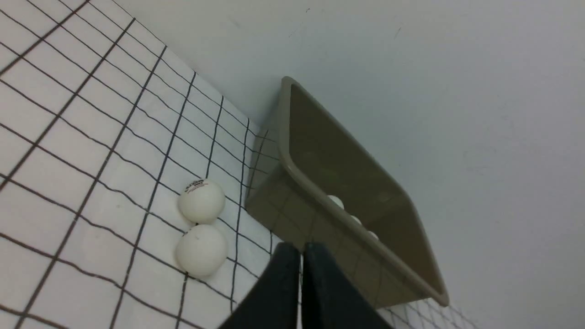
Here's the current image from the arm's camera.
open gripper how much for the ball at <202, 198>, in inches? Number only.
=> 1.5
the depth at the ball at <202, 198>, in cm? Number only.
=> 37.2
